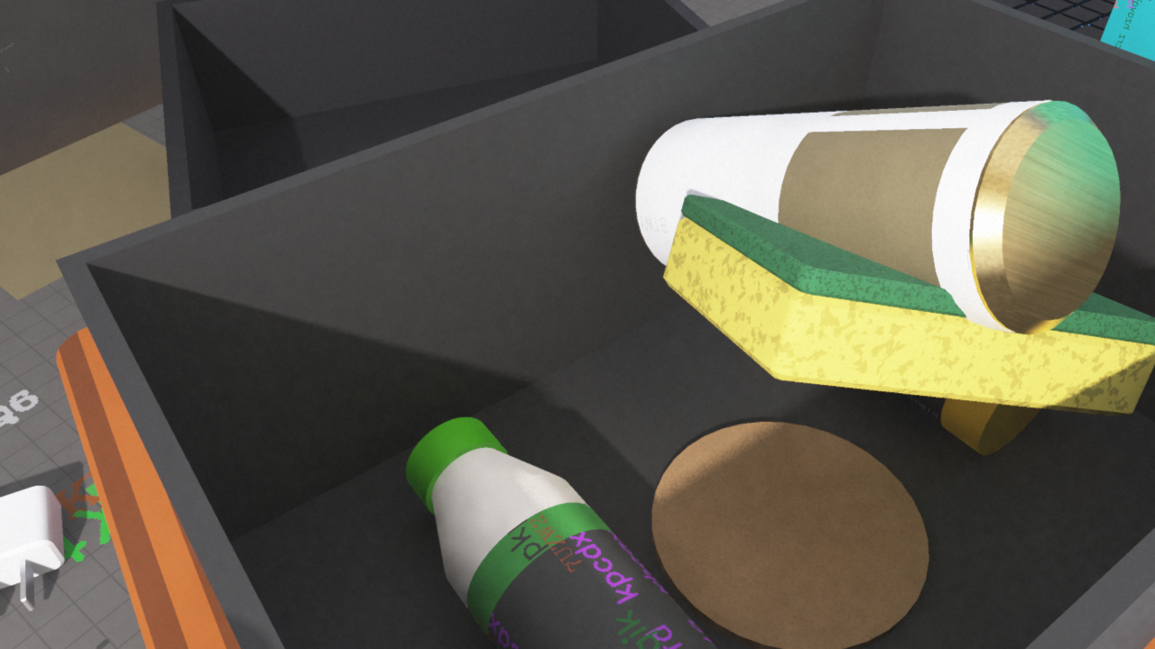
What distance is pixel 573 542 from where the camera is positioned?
239mm

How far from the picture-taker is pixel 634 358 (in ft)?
1.158

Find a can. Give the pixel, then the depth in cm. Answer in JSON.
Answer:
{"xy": [915, 196], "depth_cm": 20.4}

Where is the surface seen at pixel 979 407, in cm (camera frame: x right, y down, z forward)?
(12.9, 2.7, 29.0)

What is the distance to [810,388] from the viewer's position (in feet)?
1.113

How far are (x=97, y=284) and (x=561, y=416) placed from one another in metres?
0.164

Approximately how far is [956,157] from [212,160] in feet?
1.167

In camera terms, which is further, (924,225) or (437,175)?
(437,175)

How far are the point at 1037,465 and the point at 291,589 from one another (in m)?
0.252

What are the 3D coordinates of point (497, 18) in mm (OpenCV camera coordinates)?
(-45, -171, 503)

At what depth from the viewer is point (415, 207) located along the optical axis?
263mm

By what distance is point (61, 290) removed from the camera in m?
0.396

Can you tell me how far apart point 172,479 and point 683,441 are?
0.632 ft

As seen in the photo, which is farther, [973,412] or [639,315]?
[639,315]

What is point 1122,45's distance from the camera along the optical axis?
331 millimetres

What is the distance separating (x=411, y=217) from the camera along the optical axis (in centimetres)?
26.5

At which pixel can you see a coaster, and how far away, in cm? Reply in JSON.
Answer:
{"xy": [789, 538], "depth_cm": 28.6}

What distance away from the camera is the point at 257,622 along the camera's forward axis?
0.144m

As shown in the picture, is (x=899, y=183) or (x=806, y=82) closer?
(x=899, y=183)
